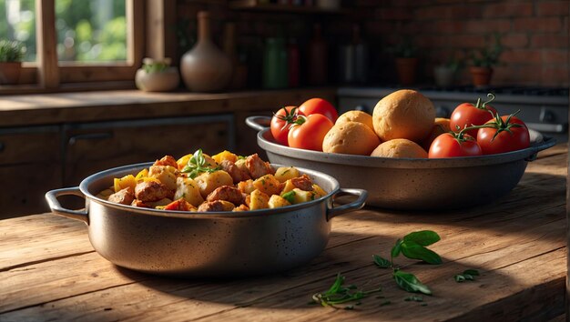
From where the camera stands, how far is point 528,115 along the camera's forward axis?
3.03 metres

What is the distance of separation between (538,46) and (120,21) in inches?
315

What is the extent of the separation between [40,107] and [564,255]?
6.70 feet

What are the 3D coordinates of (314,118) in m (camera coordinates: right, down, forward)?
(0.05, -0.07, 1.27)

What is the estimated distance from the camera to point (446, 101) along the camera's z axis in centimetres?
328

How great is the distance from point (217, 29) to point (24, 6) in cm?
515

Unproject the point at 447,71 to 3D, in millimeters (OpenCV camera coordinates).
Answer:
(840, -464, 3777)

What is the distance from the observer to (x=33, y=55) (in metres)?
8.58

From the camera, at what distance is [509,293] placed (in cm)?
82

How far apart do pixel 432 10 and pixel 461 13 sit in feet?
0.60

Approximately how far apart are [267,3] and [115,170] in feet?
9.15

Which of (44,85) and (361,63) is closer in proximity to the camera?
(44,85)

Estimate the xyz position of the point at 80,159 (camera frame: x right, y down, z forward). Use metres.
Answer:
(-0.76, -0.01, 2.72)

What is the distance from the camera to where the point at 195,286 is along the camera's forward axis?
84cm

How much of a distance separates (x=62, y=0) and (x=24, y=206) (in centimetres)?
827

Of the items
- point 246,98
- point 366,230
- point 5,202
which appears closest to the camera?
point 366,230

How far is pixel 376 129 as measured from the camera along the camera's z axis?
1227mm

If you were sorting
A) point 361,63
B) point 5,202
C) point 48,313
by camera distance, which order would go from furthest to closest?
point 361,63 → point 5,202 → point 48,313

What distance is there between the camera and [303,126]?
1257mm

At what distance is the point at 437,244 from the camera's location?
1022mm

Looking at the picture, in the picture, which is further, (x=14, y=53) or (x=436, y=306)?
(x=14, y=53)

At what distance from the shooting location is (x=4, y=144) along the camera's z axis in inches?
98.7
